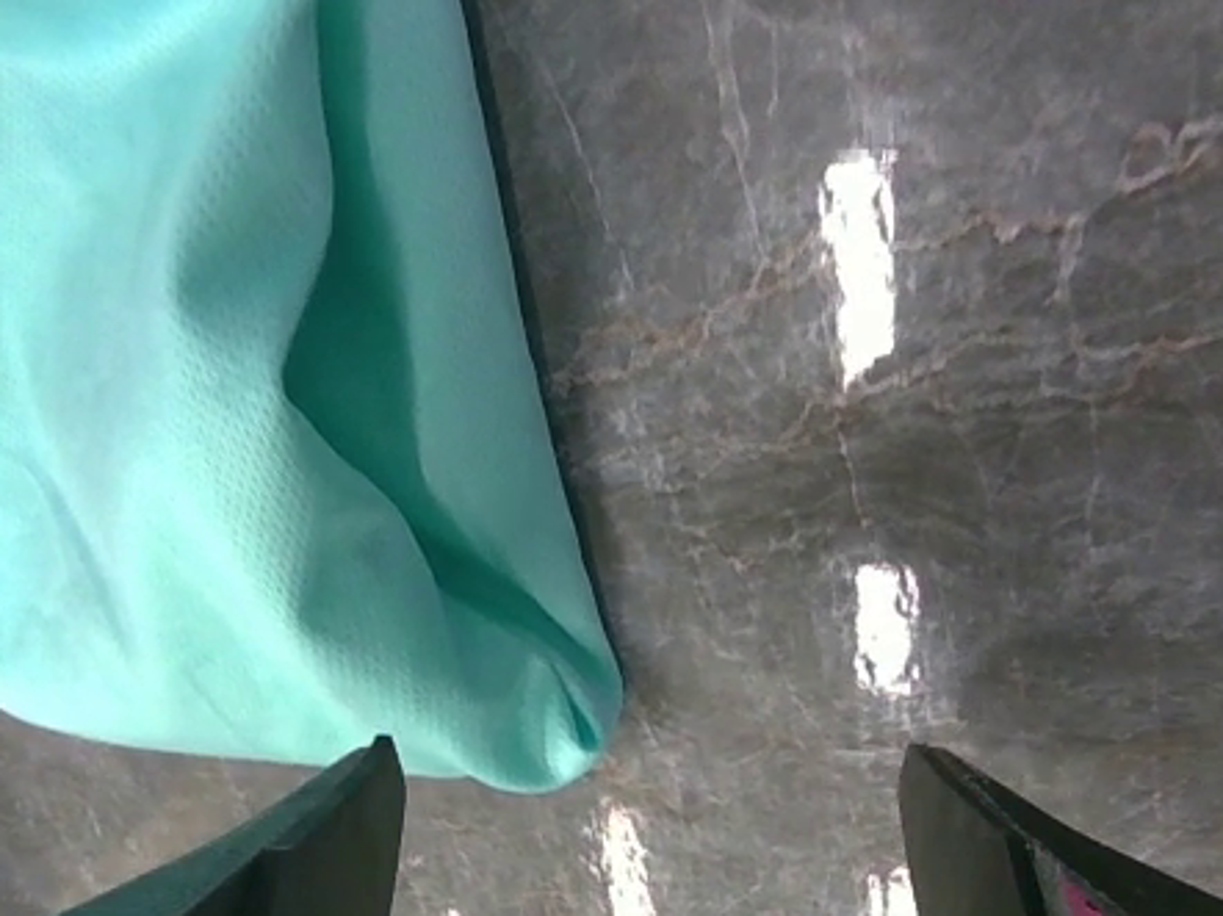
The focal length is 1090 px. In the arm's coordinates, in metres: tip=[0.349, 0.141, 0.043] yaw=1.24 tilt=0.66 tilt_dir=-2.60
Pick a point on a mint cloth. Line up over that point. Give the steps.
Mint cloth: at (70, 244)
Where the gripper would land: (754, 673)
Offset right in the image ≈ -0.112 m
Offset up in the image ≈ 0.063 m
Image right, in the arm's axes = (cos(yaw), sin(yaw)) = (cos(1.24), sin(1.24)) = (0.325, 0.946)
Image up, in the arm's axes = (-sin(yaw), cos(yaw)) = (-0.946, 0.325)
Move = offset right × image right + offset up × image up = -0.112 × (0.325, 0.946) + 0.063 × (-0.946, 0.325) = (-0.096, -0.085) m
New position = tip + move = (0.349, 0.141) + (-0.096, -0.085) = (0.253, 0.056) m
Length of the move = √((-0.096)² + (-0.085)²) = 0.128 m
Lined up to begin with (within 0.02 m)? 0.128 ≥ 0.02, so no
